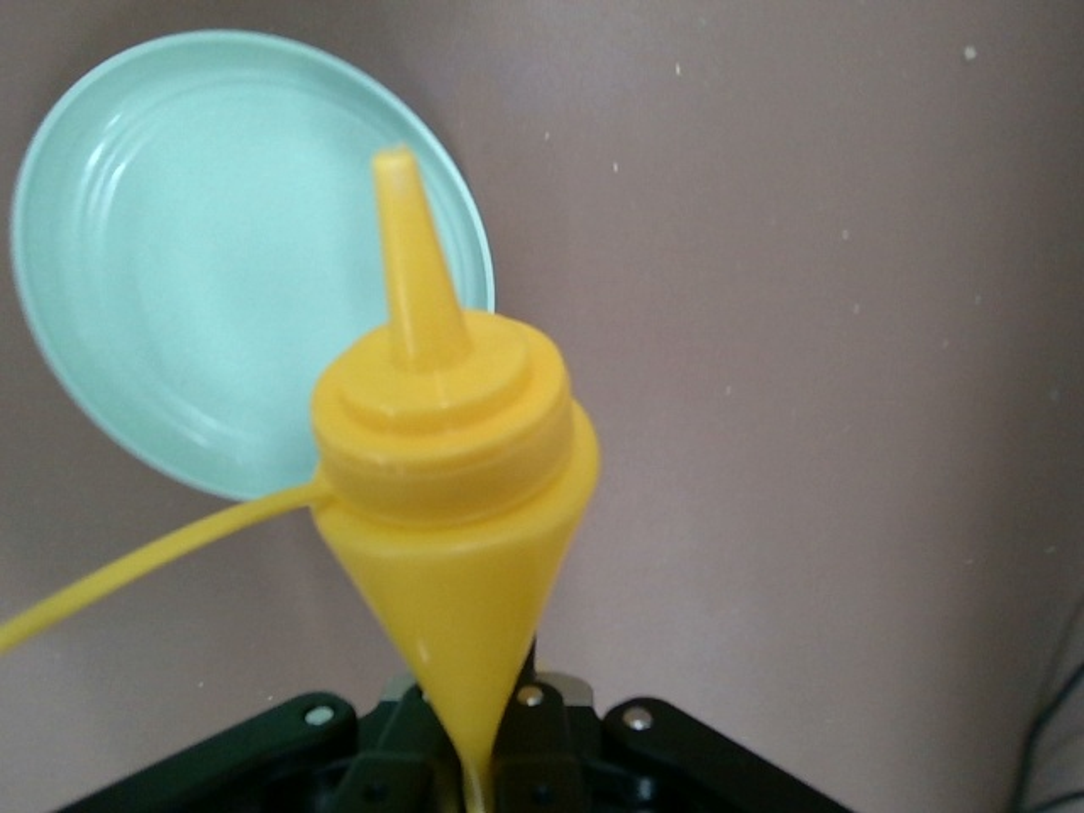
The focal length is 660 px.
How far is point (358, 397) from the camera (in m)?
0.178
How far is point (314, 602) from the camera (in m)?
0.368
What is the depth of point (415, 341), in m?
0.197
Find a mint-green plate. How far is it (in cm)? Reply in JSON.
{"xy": [197, 237], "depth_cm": 29.0}
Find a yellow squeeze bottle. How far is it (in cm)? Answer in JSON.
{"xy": [458, 444], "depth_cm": 15.6}
